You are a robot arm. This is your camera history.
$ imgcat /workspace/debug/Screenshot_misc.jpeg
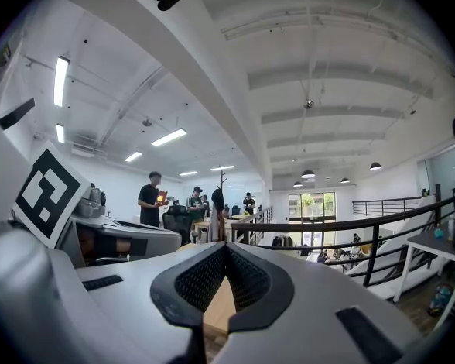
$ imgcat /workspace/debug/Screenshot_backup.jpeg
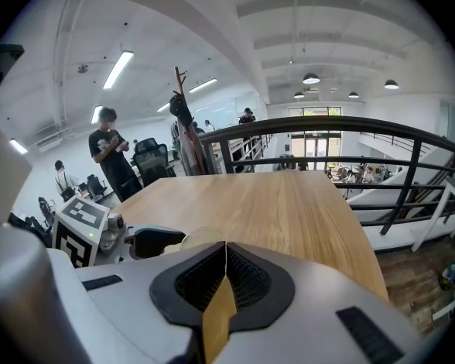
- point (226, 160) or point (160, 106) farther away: point (160, 106)
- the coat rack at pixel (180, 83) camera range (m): 0.83
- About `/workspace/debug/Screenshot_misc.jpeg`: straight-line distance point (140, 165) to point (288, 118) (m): 6.30
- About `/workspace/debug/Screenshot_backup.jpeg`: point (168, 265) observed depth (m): 0.06
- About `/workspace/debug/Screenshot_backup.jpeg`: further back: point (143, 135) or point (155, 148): point (143, 135)
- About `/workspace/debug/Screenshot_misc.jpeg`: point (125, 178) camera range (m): 4.23
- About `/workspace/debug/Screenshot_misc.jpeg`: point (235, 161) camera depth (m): 5.81
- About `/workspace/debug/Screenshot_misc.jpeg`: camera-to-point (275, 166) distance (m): 6.11
